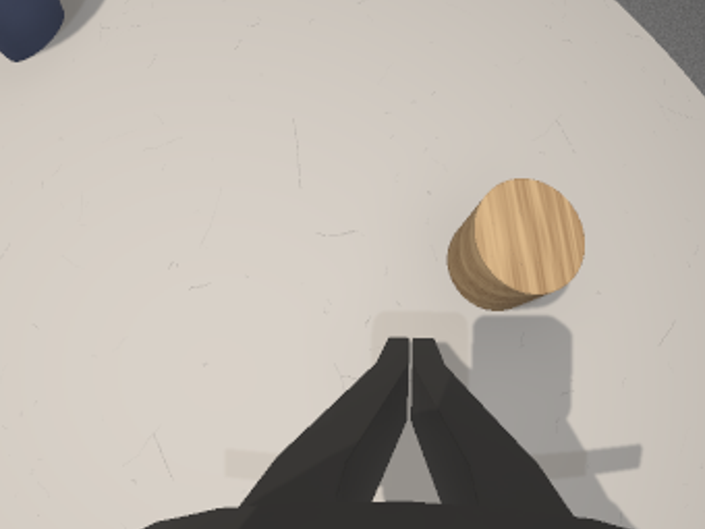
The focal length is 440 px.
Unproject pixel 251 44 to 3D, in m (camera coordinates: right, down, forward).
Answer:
(-0.053, -0.109, 0.202)

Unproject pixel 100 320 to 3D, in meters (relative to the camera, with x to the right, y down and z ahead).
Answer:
(-0.108, 0.022, 0.168)

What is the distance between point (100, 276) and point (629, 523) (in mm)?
261

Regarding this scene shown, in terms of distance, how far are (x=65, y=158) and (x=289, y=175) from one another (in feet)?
0.385

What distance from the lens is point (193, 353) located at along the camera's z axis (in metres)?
0.166

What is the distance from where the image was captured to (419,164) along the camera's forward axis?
18.8 centimetres

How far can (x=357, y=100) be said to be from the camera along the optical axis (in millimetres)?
195

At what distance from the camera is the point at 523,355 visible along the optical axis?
0.554ft

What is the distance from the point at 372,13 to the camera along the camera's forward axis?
0.685 feet

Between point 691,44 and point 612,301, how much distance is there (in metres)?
1.604

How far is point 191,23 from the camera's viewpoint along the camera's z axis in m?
0.205

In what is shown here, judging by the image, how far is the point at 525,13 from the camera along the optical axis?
0.704 feet

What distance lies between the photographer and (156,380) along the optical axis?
16.3 cm

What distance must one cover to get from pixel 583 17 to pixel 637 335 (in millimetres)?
193
